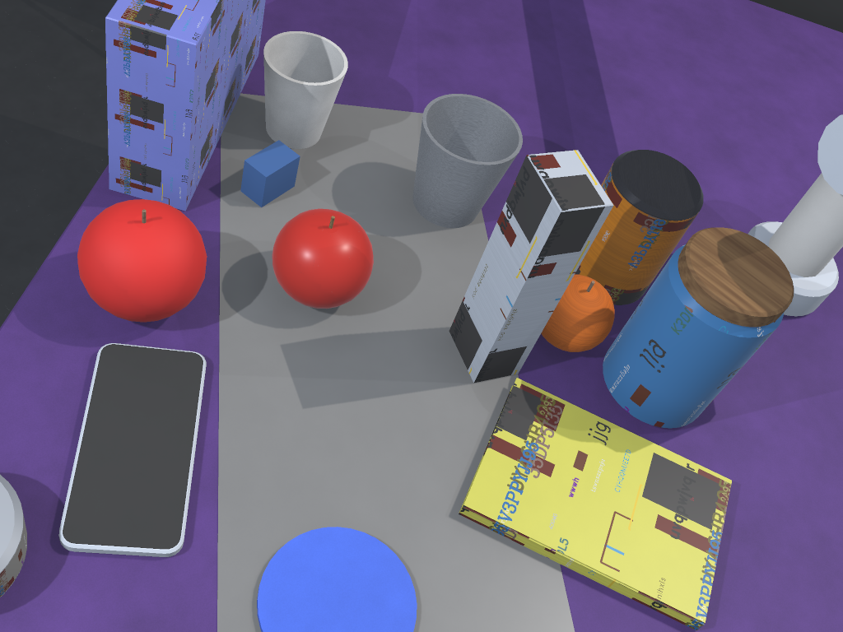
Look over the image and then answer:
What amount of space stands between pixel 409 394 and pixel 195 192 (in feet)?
0.78

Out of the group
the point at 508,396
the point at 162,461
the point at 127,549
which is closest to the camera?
the point at 127,549

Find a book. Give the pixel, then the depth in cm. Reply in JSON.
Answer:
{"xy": [602, 503], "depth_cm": 63.1}

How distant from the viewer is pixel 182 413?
60.1 cm

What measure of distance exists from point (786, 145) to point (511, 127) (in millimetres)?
380

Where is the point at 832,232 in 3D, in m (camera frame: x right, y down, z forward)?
(0.330, -0.067, 0.749)

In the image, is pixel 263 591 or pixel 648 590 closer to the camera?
pixel 263 591

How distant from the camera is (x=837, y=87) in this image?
1065 mm

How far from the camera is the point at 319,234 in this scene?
0.64 metres

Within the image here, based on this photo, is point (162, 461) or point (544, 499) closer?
point (162, 461)

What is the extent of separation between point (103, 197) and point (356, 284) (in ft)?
0.69

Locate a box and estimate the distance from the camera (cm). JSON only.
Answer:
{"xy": [174, 89], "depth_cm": 62.8}

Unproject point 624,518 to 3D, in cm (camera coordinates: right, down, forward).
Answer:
(13.7, 13.6, 62.8)

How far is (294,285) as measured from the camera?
651 mm

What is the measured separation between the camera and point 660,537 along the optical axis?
62.5 cm

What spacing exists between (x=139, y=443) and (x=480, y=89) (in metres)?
0.49

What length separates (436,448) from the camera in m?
0.64

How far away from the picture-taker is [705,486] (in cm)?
66.0

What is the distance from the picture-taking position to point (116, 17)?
0.59 m
